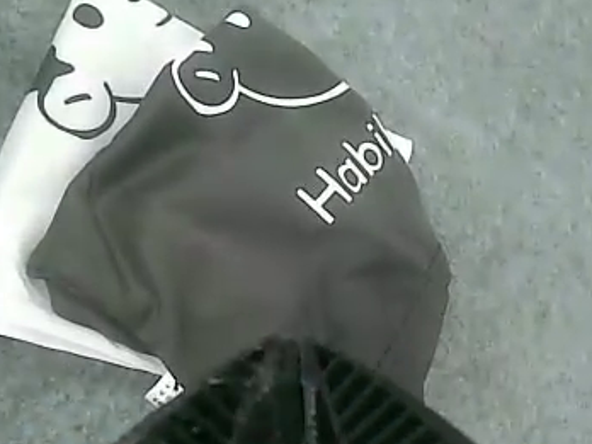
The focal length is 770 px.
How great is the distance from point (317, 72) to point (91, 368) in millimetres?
152

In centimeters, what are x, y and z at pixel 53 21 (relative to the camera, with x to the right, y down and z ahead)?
(-9.5, -7.8, 31.5)

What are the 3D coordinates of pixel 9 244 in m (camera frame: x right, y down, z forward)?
(-0.100, 0.008, 0.279)

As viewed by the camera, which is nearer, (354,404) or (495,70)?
(354,404)

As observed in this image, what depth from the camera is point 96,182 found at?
292 millimetres

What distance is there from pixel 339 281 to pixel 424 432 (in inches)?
8.27

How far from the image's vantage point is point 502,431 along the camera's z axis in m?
0.40

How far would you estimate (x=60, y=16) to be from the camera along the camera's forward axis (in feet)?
1.04

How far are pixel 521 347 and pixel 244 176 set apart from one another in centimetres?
19.7

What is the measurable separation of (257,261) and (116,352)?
6.3cm

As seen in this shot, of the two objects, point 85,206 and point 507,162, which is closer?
point 85,206

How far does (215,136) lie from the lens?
1.016ft

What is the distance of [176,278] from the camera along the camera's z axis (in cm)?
28.9

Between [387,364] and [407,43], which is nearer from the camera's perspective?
[387,364]

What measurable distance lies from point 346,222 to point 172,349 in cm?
8.8

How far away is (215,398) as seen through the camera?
0.373ft

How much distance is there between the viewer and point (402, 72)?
15.49 inches

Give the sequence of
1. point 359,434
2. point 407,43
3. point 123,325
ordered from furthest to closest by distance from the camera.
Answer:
point 407,43
point 123,325
point 359,434

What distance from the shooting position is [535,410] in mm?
413

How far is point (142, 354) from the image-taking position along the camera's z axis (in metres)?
0.30

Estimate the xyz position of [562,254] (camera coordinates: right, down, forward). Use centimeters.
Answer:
(15.3, 1.8, 43.5)

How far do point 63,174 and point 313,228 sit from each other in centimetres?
9.7

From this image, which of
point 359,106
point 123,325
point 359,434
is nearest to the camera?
point 359,434
